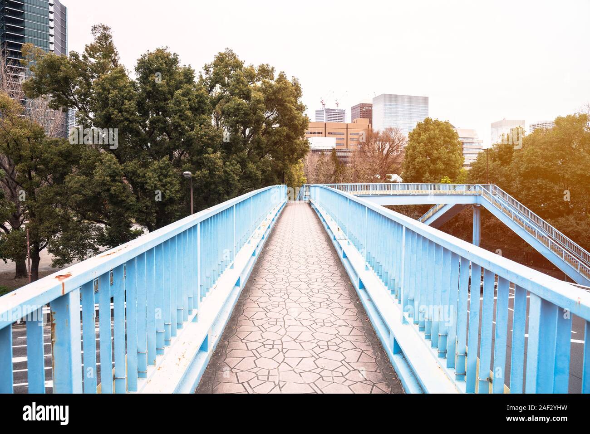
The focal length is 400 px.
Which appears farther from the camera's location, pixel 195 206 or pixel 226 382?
pixel 195 206

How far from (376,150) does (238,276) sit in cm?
5927

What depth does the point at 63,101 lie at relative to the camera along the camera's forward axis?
2755 centimetres

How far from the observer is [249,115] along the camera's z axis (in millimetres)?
31703

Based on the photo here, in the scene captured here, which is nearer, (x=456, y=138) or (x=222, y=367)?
(x=222, y=367)

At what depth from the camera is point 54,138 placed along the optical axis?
26.3 m

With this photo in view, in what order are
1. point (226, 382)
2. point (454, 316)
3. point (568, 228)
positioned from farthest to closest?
point (568, 228)
point (226, 382)
point (454, 316)

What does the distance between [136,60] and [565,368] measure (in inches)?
1208

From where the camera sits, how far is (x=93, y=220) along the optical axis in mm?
27031

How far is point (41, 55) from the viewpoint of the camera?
27.0 meters

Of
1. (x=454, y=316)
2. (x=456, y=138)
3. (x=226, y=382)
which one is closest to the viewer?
(x=454, y=316)

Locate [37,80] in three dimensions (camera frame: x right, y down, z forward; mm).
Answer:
(-17662, -9368, 27141)

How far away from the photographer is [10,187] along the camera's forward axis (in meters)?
27.0

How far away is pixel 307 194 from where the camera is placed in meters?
40.2

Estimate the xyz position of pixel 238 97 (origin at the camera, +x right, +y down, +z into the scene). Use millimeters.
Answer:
(-4603, -9839, 32500)

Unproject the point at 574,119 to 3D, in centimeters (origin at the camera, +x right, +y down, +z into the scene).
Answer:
(2547, -886, 3609)

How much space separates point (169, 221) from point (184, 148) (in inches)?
214

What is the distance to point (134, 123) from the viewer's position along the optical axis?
25859 millimetres

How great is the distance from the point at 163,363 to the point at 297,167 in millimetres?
47925

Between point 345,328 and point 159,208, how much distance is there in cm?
2517

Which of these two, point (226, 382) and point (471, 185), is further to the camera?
point (471, 185)

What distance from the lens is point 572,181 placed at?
37.1 meters

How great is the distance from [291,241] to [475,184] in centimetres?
3582
